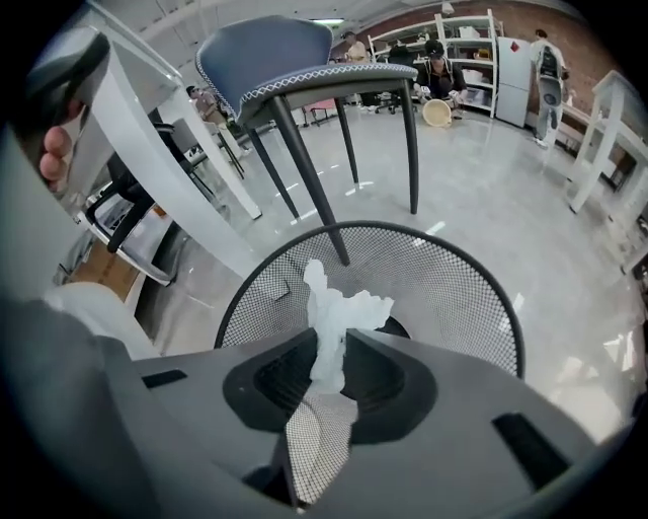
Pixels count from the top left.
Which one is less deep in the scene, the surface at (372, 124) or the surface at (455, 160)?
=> surface at (455, 160)
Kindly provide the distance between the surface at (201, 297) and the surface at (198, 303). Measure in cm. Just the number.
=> 3.2
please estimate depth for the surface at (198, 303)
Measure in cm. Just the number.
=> 57.1
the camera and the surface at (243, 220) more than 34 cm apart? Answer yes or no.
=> Yes.
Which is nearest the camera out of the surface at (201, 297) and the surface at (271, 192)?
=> surface at (201, 297)
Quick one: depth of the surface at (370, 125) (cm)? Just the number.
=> 135.8
